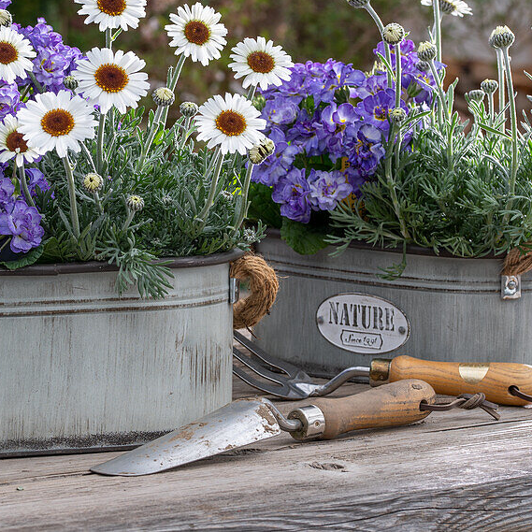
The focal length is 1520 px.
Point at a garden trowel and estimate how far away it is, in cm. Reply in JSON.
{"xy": [273, 423], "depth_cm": 103.8}
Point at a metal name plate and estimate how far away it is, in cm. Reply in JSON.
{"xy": [361, 323], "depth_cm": 122.3}
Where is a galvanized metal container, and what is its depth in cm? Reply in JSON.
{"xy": [5, 361], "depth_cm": 102.7}
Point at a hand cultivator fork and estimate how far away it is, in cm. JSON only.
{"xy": [407, 366], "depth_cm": 116.0}
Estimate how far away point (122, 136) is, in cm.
110.2
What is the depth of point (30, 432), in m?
1.041
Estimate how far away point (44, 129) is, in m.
0.978
